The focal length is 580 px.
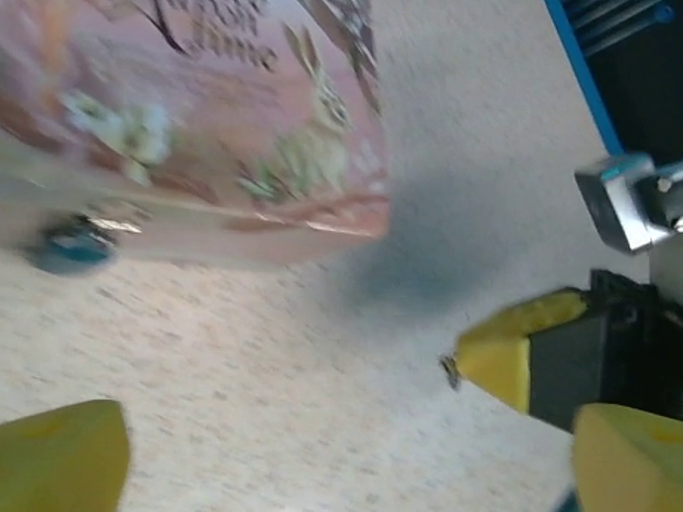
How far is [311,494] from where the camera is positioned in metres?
0.31

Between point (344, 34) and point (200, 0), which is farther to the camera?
point (344, 34)

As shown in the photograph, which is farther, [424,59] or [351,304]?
[424,59]

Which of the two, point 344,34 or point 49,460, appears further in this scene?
point 344,34

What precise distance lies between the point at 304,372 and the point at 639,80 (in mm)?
573

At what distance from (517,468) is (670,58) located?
49.8 cm

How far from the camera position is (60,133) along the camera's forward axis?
181 mm

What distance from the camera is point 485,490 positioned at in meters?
0.39

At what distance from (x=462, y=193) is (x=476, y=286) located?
0.244 feet

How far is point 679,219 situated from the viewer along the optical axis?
9.42 inches

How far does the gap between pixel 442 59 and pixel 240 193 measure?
32.3cm

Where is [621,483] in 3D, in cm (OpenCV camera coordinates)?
(3.9, 3.1, 8.1)

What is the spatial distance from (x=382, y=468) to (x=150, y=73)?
24.9cm

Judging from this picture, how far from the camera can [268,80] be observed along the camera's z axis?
24.1cm

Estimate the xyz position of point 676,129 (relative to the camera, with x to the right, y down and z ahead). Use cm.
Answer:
(38.6, -14.6, 65.3)

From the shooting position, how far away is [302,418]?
313mm

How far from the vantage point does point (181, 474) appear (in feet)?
0.88

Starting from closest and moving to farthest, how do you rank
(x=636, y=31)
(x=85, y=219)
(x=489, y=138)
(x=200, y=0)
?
(x=85, y=219) < (x=200, y=0) < (x=489, y=138) < (x=636, y=31)

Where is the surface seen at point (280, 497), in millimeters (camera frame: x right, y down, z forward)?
(-30, 121, 295)

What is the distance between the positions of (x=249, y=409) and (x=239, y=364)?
2.3cm

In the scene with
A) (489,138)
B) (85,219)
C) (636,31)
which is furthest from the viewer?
(636,31)

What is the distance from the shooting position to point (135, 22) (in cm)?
20.7

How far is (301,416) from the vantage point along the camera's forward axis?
1.029 feet
